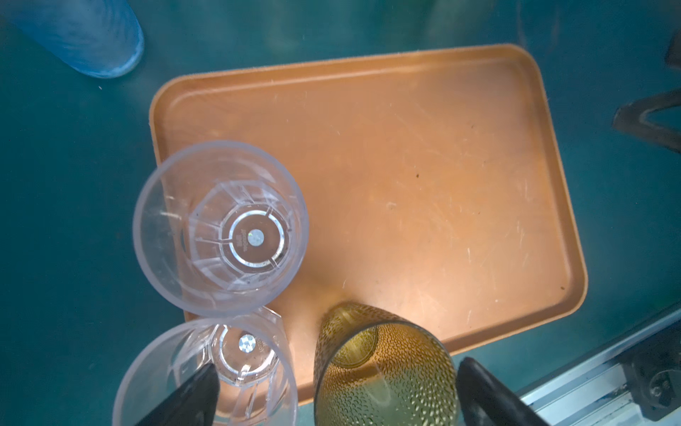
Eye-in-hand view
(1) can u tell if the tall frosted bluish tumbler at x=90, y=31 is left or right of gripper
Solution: left
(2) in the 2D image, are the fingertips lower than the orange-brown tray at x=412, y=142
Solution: yes
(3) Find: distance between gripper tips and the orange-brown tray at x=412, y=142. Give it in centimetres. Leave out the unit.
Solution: 20.9
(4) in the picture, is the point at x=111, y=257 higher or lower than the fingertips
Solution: higher
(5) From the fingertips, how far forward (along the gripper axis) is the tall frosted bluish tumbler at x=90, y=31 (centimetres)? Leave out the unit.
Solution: 14.2
